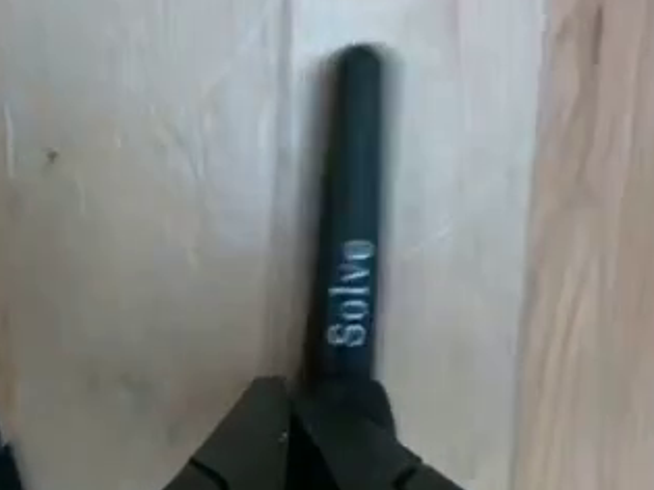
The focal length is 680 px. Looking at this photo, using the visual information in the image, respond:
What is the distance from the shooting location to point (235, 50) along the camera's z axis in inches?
4.07

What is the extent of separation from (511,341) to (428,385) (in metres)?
0.017

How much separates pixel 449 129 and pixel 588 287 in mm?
39

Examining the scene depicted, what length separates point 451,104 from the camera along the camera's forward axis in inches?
4.56

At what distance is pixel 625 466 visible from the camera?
13.4 cm

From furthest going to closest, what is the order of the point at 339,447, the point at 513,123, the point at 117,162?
1. the point at 513,123
2. the point at 117,162
3. the point at 339,447

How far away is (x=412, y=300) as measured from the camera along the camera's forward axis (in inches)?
4.61

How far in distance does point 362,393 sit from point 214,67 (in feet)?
0.180

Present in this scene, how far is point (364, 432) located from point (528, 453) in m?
0.057

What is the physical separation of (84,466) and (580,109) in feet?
0.335

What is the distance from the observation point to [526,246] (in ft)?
0.403

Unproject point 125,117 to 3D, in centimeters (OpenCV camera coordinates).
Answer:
(-3.0, -1.9, 9.9)

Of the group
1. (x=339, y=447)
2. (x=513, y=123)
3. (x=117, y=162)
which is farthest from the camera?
(x=513, y=123)

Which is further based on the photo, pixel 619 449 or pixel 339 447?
pixel 619 449

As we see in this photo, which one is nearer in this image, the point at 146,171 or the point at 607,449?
the point at 146,171

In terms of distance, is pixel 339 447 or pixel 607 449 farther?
pixel 607 449

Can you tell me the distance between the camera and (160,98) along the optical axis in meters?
0.100

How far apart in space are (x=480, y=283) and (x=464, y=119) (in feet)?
0.091

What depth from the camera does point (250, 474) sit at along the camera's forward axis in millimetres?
69

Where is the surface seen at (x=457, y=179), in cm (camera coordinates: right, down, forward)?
(2.1, -1.1, 11.7)

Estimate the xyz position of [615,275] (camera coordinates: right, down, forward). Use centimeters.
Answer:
(5.1, 0.6, 12.9)

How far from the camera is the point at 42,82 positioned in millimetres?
94

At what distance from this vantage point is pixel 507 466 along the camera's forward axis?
12.6 cm
